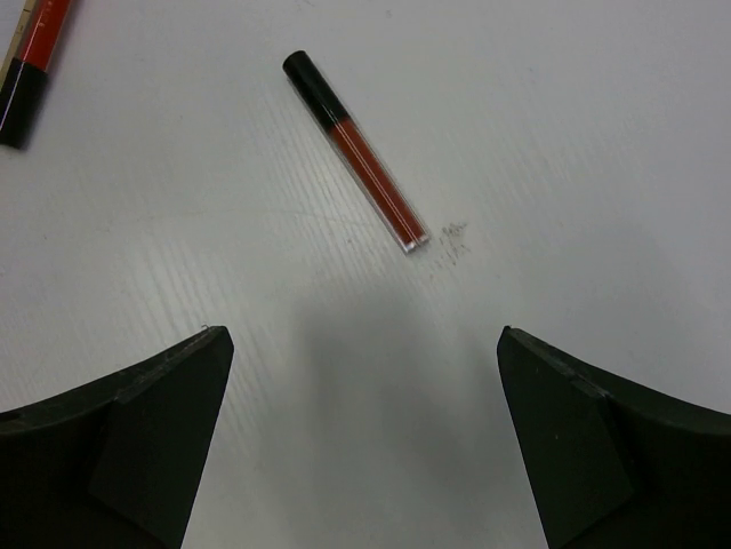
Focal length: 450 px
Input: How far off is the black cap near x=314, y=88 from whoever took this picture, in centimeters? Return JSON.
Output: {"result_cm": 19.8}
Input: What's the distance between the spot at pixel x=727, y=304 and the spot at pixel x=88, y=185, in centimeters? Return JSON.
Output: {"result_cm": 29.9}
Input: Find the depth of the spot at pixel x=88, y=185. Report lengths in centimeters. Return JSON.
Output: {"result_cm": 20.7}
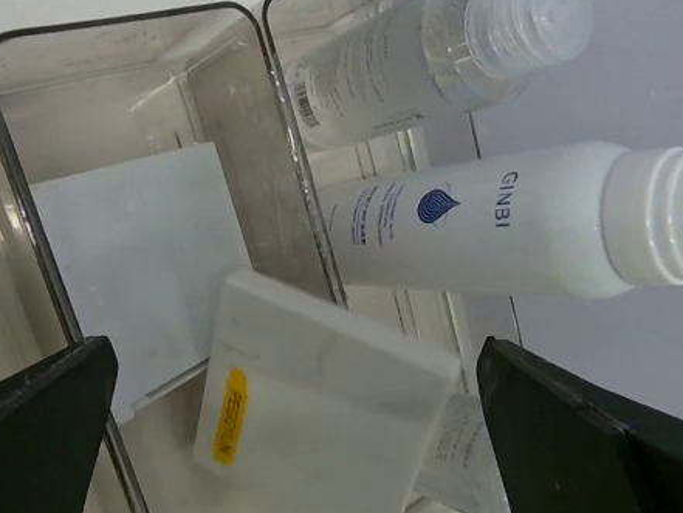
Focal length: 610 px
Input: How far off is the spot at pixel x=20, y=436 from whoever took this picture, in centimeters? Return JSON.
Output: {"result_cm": 9.7}
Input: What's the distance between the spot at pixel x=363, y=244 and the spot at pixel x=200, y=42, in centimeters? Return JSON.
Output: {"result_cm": 8.7}
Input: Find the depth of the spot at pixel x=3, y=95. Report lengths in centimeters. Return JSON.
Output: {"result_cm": 18.6}
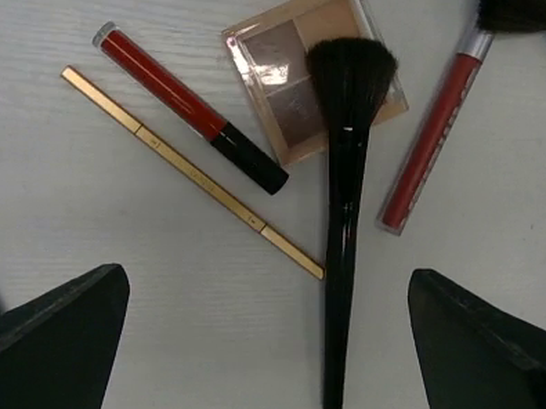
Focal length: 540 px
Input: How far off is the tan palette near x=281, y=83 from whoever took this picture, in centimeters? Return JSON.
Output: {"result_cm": 24.9}
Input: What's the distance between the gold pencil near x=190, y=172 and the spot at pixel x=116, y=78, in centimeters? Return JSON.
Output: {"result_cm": 5.2}
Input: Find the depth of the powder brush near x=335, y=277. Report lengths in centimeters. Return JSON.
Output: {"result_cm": 26.1}
